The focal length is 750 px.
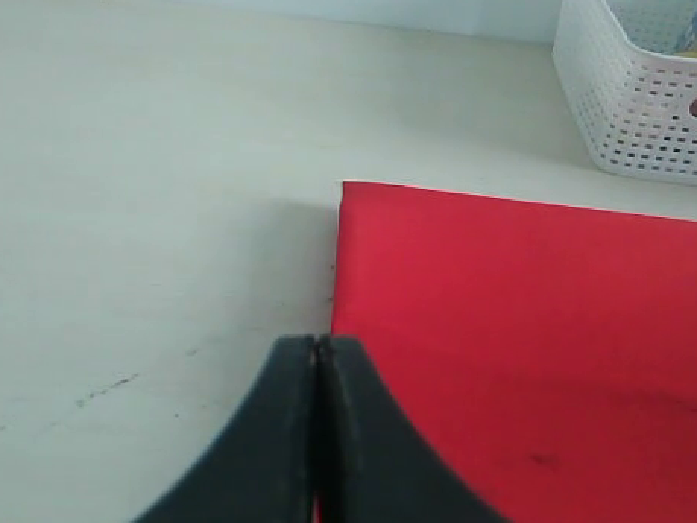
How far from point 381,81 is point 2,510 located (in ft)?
1.307

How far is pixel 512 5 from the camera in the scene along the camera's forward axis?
629 millimetres

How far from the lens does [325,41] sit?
61.4cm

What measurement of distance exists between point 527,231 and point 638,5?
331mm

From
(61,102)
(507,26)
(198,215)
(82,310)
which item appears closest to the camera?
(82,310)

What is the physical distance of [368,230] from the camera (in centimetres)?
39.1

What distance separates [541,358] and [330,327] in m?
0.096

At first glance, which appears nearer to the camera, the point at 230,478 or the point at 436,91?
the point at 230,478

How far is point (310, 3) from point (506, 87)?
0.190 meters

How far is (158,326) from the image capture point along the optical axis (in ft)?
1.157

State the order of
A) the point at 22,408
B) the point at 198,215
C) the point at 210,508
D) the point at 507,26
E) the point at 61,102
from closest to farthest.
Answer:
the point at 210,508 < the point at 22,408 < the point at 198,215 < the point at 61,102 < the point at 507,26

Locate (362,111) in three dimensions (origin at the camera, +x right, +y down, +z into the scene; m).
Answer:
(0.010, -0.107, 0.530)

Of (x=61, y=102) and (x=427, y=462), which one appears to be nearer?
(x=427, y=462)

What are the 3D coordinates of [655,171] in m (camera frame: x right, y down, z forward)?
(0.197, -0.059, 0.490)

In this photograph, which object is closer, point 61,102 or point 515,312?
point 515,312

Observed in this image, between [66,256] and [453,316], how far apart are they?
19.8cm

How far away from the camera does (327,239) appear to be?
414 mm

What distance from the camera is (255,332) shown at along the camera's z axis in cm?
35.7

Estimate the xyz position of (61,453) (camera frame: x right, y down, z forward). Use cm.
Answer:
(-11.2, 7.5, 29.8)

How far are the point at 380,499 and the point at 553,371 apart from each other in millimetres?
281

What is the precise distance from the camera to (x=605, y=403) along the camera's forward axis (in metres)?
0.333

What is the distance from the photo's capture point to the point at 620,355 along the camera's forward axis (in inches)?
13.78

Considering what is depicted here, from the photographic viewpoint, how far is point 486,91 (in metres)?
0.570
